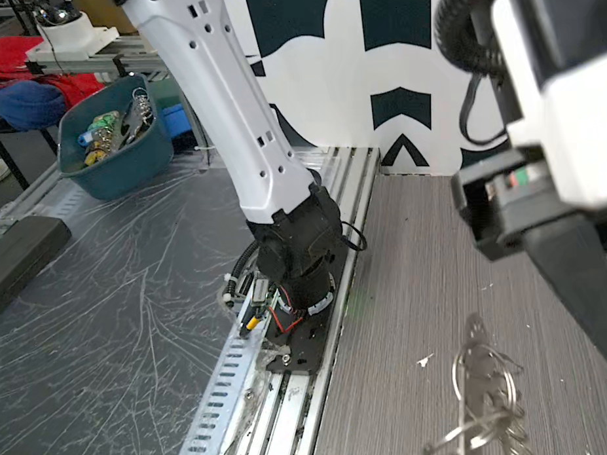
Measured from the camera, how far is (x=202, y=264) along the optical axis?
2.114 ft

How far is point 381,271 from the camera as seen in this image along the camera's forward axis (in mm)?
567

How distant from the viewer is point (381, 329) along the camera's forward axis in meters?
0.505

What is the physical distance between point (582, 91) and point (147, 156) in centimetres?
77.6

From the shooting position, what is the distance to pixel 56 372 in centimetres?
56.9

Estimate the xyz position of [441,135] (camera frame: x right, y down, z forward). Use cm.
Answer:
(23.0, -14.3, 71.0)

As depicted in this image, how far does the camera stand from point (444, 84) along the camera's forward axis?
65.3 centimetres

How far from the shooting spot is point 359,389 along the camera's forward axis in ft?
1.504

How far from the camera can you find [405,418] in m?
0.423

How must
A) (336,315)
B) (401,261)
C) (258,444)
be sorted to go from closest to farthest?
1. (258,444)
2. (336,315)
3. (401,261)

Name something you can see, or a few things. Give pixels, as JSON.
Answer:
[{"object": "keyring", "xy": [479, 441]}]

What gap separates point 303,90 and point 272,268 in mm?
367

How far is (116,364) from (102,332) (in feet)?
0.186

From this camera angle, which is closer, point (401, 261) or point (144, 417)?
point (144, 417)

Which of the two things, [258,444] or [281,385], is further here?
[281,385]

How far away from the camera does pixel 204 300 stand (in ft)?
1.955

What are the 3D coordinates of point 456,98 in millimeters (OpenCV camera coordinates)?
(239, -189, 661)

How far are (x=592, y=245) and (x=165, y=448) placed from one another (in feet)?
1.502
